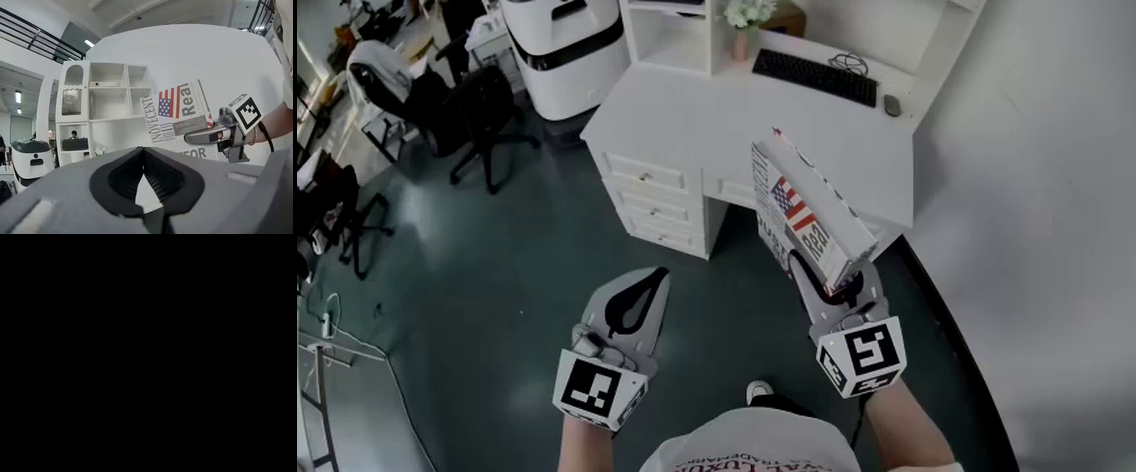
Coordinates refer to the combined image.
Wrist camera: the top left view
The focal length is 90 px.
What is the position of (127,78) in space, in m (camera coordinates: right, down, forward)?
(-0.205, -0.421, 0.946)

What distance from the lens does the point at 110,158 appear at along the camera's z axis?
0.085 meters

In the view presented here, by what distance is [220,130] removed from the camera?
0.190 metres

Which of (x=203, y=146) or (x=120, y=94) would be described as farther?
(x=120, y=94)

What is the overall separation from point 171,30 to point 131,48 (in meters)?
0.787

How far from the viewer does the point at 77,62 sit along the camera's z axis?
0.729 meters

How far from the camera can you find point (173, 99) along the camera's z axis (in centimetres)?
24.2

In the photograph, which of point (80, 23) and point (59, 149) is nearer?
point (59, 149)

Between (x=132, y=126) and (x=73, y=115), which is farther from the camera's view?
(x=132, y=126)

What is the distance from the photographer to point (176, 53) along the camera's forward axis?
1.090 m

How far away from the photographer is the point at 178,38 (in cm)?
110.1

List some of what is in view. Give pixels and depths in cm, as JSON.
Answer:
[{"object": "book", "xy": [180, 109], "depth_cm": 24.0}]

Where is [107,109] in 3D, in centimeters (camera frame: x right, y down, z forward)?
(-45.6, -7.7, 104.6)

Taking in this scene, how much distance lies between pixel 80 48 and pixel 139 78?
3000 mm

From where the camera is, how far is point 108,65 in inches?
36.47

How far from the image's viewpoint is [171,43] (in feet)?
3.709

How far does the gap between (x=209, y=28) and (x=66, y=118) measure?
2216 millimetres

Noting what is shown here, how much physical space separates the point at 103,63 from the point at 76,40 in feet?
9.772
